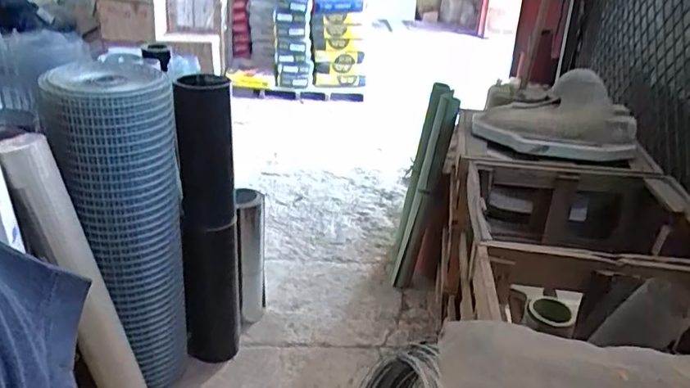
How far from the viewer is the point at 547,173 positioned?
68.50 inches

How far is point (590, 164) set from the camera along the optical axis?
1.689 meters

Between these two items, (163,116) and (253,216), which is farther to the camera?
(253,216)

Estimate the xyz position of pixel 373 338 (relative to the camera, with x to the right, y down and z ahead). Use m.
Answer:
(0.112, 0.571, 2.184)

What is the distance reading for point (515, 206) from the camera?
1846mm

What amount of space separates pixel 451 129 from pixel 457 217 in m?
0.658

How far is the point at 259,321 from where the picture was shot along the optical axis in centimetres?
227.7

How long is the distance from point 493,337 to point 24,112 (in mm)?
1665

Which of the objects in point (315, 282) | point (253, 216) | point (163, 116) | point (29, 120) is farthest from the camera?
point (315, 282)

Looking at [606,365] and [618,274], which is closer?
[606,365]

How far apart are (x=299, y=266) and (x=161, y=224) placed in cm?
109.0

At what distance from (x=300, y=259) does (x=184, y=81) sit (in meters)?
1.280

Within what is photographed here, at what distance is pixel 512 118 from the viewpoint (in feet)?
6.160

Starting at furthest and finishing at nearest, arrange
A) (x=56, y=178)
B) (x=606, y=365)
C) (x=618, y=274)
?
(x=56, y=178) > (x=618, y=274) > (x=606, y=365)

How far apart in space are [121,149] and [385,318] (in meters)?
1.277

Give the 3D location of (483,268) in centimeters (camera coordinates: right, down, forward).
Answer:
(32.5, 17.6, 129.6)

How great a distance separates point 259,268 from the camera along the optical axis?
2.271m

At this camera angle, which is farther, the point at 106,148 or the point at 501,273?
the point at 106,148

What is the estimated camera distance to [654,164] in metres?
1.608

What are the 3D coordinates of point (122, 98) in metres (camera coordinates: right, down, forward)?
(-0.592, -0.254, 1.472)

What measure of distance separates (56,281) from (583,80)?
63.01 inches

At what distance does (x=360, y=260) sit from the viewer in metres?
2.702

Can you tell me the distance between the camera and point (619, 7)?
2348 mm
